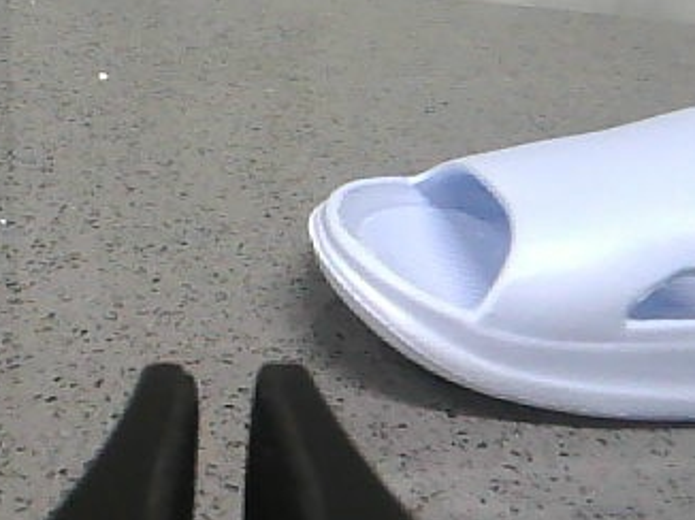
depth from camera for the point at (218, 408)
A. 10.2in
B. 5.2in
A. 10.2in
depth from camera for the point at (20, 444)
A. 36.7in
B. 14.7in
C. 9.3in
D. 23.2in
C. 9.3in
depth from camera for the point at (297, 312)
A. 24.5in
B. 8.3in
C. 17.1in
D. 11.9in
D. 11.9in
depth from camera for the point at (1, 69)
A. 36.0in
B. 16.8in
B. 16.8in
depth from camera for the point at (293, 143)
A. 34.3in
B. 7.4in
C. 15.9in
C. 15.9in
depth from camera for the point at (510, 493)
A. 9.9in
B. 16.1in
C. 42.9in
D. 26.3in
A. 9.9in
